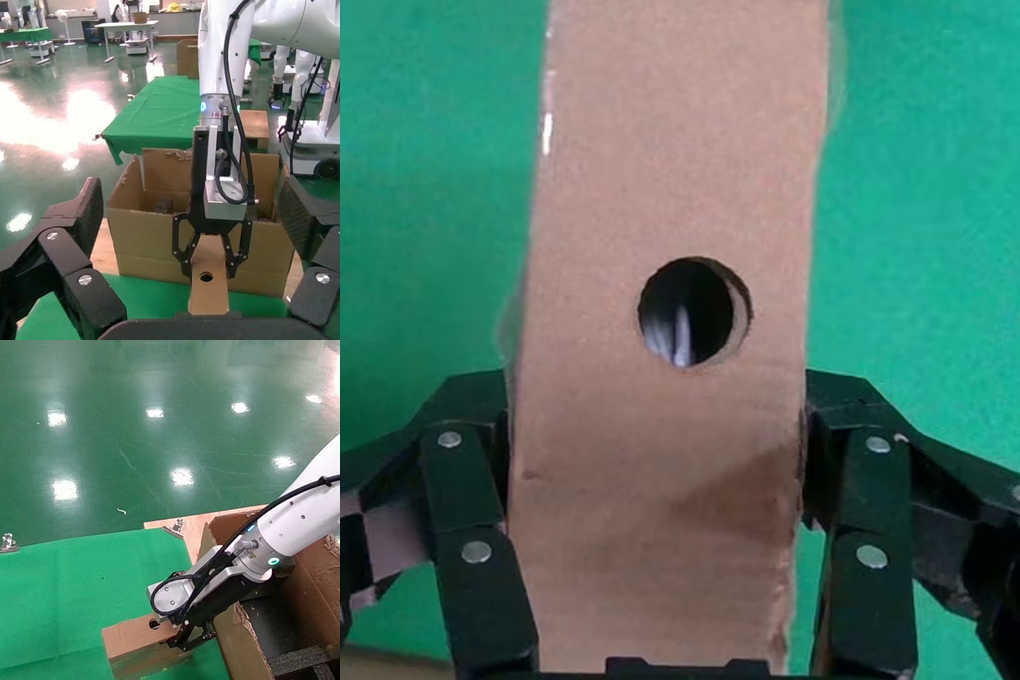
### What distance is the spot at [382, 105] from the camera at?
379 millimeters

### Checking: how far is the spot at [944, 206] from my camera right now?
420 millimeters

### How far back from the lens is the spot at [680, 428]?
124 millimeters

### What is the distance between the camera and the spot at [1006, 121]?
426 millimeters

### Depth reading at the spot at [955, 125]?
423 millimeters

